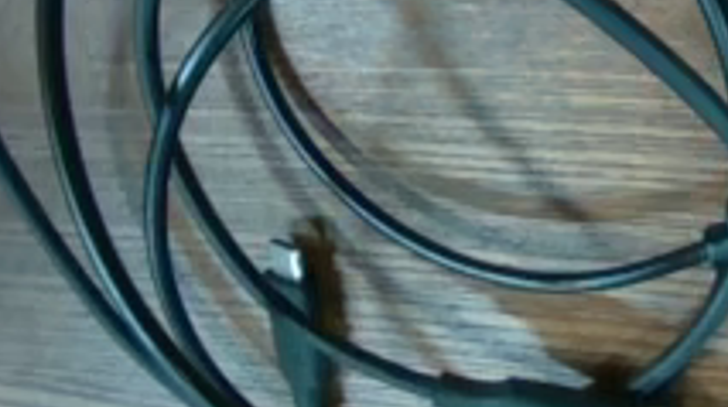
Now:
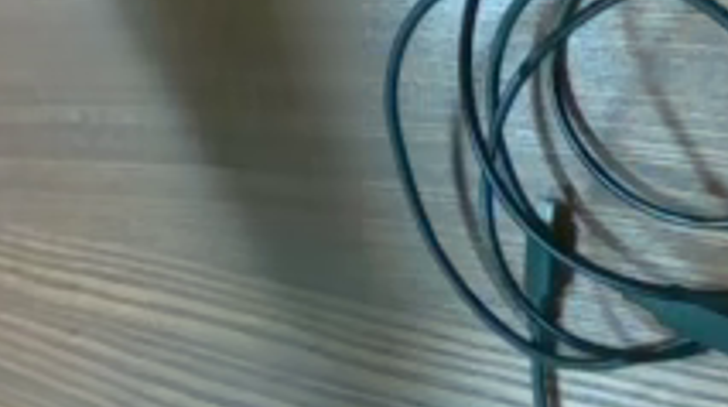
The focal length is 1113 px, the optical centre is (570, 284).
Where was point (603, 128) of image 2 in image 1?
[356, 124]
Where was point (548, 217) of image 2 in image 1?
[293, 272]
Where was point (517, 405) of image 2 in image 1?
out of view
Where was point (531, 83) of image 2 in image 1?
[223, 62]
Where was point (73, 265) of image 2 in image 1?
out of view
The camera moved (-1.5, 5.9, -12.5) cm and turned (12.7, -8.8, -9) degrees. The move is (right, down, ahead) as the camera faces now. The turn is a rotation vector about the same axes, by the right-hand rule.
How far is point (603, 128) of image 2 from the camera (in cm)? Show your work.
Match in image 1: (356, 124)
Lens distortion: small
With the camera's turn undone = (356, 124) rotated by (-12.7, 8.8, 9) degrees = (538, 355)
Disparity in y = 355 - 128 = 227 px
Pixels from centre = 355 - 284 = 71 px
Depth = (focal length * move down - pixels from centre * move ahead) / disparity = (1113 * 5.9 - 71 * (-12.5)) / 227 = (6566.7 - (-887.5)) / 227 = 7454.2 / 227 = 32.8 cm
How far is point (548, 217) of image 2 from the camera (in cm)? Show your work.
Match in image 1: (293, 272)
Lens distortion: small
With the camera's turn undone = (293, 272) rotated by (-12.7, 8.8, 9) degrees = (452, 489)
Disparity in y = 489 - 217 = 272 px
Pixels from centre = 489 - 284 = 205 px
Depth = (focal length * move down - pixels from centre * move ahead) / disparity = (1113 * 5.9 - 205 * (-12.5)) / 272 = (6566.7 - (-2562.5)) / 272 = 9129.2 / 272 = 33.6 cm
